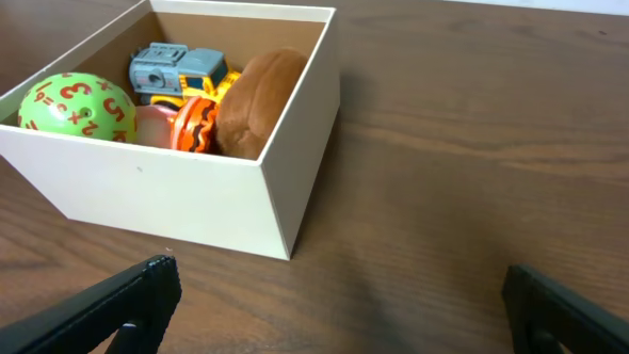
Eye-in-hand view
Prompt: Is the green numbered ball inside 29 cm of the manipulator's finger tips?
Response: yep

